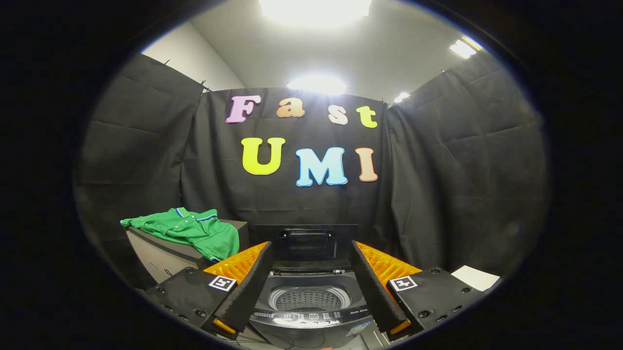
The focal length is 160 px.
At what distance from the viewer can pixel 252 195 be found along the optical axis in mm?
1018

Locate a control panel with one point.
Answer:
(311,318)

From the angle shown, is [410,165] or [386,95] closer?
[410,165]

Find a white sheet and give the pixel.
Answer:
(474, 277)

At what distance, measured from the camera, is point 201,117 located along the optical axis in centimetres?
94.1

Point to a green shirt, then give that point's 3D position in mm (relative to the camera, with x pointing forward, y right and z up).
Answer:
(187, 229), at (306, -346, -148)

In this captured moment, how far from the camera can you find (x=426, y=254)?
71.4cm

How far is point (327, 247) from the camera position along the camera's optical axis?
501 mm

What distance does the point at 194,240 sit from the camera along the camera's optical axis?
249 mm

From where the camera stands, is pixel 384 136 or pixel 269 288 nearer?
pixel 269 288

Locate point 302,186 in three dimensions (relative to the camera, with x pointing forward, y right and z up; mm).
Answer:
(1063, -88, -34)

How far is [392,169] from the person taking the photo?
114.1 centimetres

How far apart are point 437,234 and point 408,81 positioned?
110.26 inches

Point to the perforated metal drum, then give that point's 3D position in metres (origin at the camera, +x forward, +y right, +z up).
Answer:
(307, 297), at (0.428, -0.030, -0.481)

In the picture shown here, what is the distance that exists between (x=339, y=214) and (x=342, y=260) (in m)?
0.568

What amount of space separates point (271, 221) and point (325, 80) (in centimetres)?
269.7

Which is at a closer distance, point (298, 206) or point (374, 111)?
point (298, 206)

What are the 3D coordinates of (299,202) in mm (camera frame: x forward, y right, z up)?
(1045, -110, -160)

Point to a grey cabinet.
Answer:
[160,253]

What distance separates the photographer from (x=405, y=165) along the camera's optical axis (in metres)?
1.047

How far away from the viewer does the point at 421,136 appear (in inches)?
37.23

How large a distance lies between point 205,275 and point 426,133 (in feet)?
4.250
